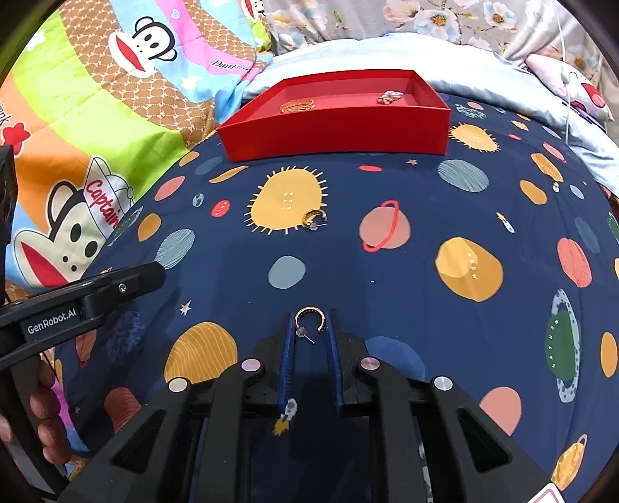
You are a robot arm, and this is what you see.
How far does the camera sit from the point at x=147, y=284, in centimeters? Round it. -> Depth: 12 centimeters.
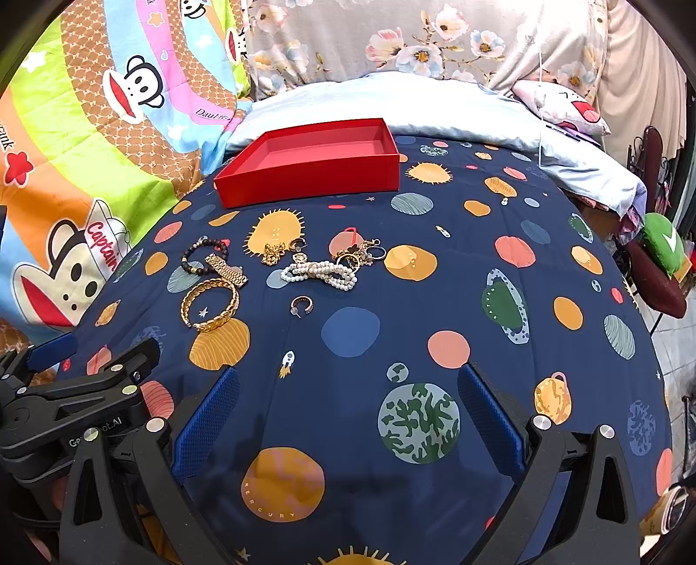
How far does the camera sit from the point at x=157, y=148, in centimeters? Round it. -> Depth: 39 centimeters.
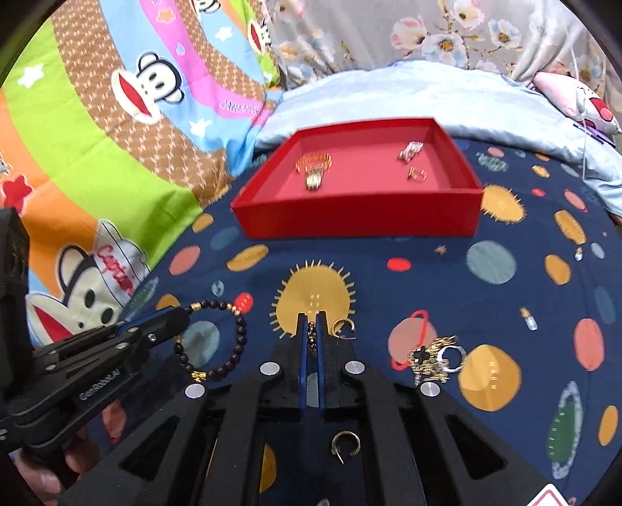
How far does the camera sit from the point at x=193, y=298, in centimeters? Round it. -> Depth: 23 centimeters.
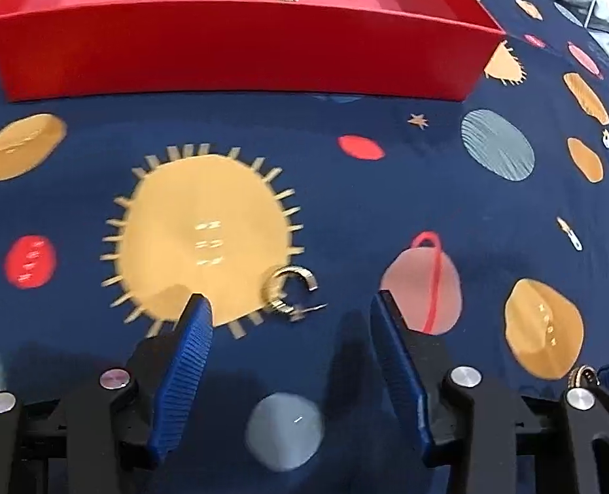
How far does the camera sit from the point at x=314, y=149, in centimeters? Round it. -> Depth: 16 centimeters.
